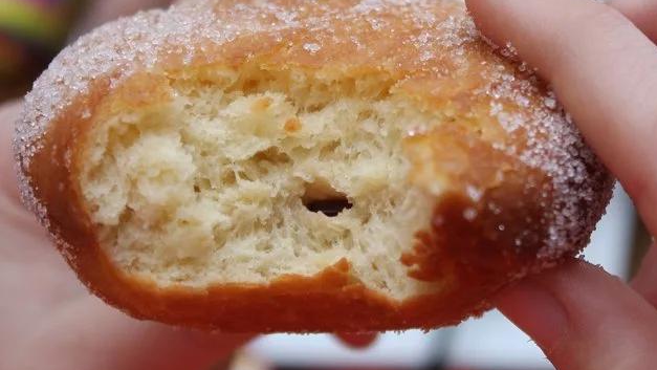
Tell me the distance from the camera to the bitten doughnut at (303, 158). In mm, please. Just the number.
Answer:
254
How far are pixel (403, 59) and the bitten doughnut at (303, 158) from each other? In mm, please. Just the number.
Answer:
22
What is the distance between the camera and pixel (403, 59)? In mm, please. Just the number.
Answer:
251
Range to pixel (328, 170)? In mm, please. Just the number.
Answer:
253
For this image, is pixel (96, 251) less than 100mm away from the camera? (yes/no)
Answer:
No
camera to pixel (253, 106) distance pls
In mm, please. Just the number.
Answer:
252
